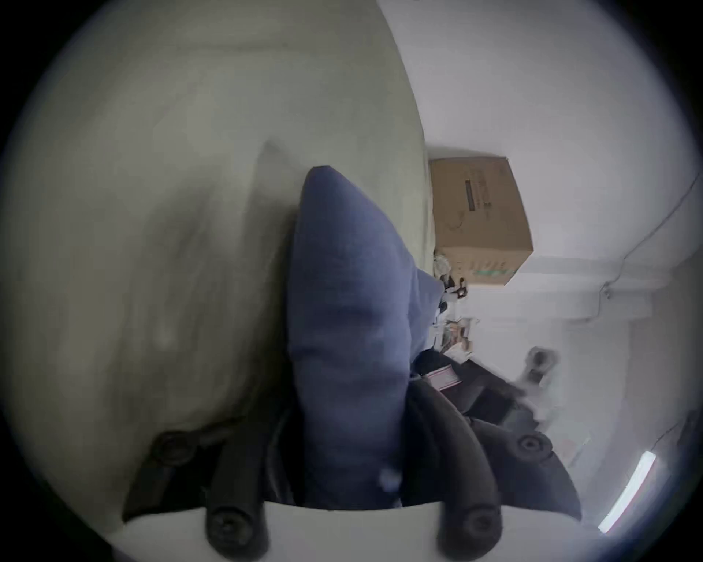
distance camera to pixel (451, 136) - 84 centimetres
pixel (495, 248) depth estimate - 76 centimetres
pixel (454, 369) depth estimate - 14 centimetres
measured depth of pixel (481, 165) - 90 centimetres
depth of pixel (471, 295) - 299 centimetres
